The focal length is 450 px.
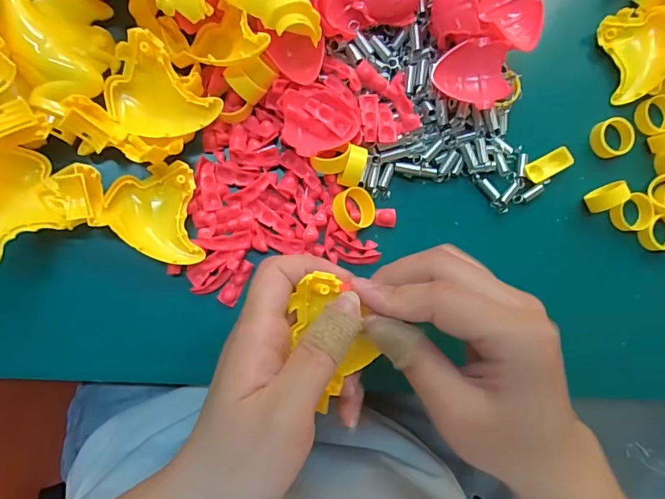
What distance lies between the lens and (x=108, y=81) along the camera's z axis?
0.249 meters

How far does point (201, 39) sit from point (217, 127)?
0.172ft

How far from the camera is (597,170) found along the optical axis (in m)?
0.315

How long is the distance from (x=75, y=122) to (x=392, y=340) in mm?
202

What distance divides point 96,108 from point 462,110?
0.212m

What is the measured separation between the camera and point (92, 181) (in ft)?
0.788

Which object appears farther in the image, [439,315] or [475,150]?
[475,150]

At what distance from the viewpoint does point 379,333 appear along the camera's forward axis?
0.208m

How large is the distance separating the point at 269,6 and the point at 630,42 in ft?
0.810

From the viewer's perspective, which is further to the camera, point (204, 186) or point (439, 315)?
point (204, 186)

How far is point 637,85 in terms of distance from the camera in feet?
1.006

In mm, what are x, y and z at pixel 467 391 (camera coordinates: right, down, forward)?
(59, 62, 198)

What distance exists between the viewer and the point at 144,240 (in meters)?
0.255

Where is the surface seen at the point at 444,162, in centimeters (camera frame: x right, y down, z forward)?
(7.2, -5.6, 28.8)

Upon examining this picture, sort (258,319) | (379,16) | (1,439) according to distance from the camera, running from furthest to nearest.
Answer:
(1,439)
(379,16)
(258,319)

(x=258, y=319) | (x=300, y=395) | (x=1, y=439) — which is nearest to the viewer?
(x=300, y=395)

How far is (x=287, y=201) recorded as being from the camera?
274mm

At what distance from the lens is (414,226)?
0.294 metres

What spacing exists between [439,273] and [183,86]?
17.0 centimetres

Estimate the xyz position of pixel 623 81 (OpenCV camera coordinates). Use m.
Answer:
(0.199, -0.115, 0.309)

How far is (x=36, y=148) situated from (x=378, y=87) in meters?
0.200

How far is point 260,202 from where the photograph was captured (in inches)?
10.77

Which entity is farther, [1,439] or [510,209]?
[1,439]
